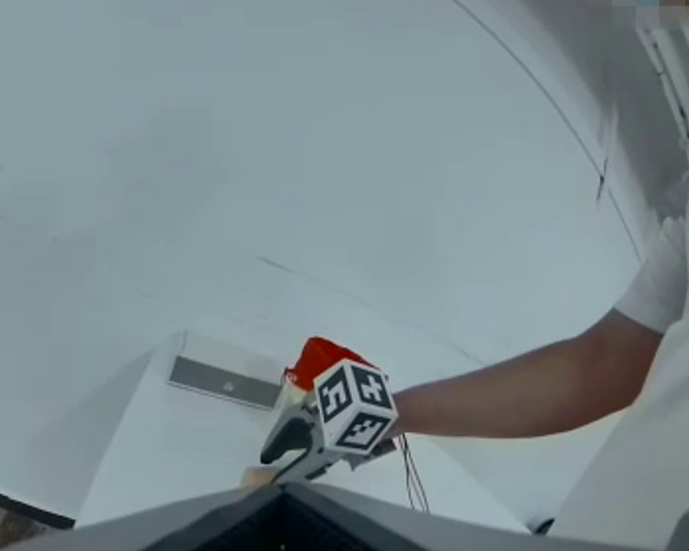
* **the spot at pixel (265, 390) observed depth (centimetres):** 56.1
* **measured depth of the spot at pixel (210, 141) (centimetres):** 62.2
* **the spot at pixel (182, 316) to the spot at pixel (520, 512) straight line (centimetres):** 195.9
* **depth reading for the spot at pixel (279, 220) (centimetres):** 69.4
